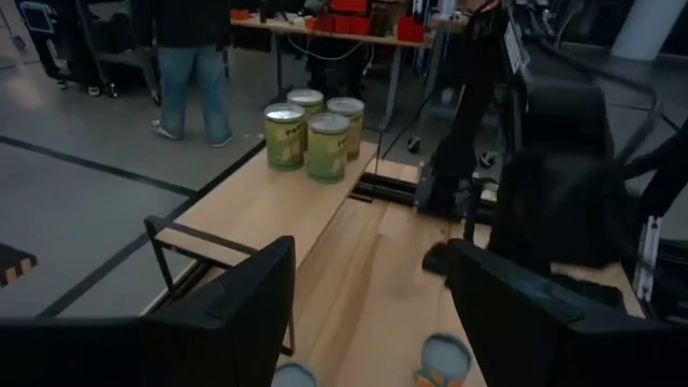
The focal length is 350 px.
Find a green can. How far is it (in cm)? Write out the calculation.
Location: (328, 124)
Endpoints: (324, 181), (330, 113)
Apparent span = sqrt((330 - 324)^2 + (181 - 113)^2) = 68 px
Actual span: about 11.2 cm
Depth = focal length * actual span / apparent span = 350 * 11.2 / 68 = 57.6 cm
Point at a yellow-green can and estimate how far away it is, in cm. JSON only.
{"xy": [304, 97], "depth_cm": 63.7}
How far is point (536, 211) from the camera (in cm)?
25.3
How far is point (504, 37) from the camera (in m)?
0.412
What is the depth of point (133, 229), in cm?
194.2
